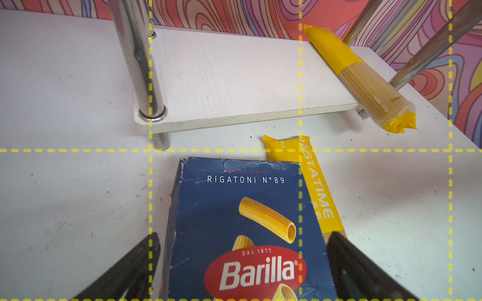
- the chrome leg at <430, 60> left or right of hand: right
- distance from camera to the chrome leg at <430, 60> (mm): 301
